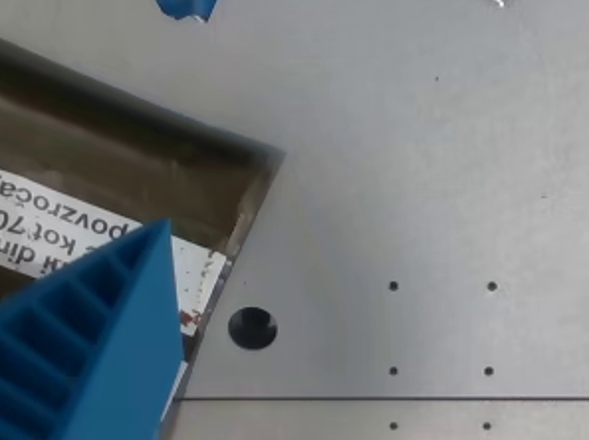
the dark brownish pouch at x=38, y=169 depth value: 42.1 centimeters
lens-to-spot at pixel x=125, y=183 distance: 41.9 centimeters
the spot at pixel x=472, y=282 depth from viewpoint: 43.2 centimeters
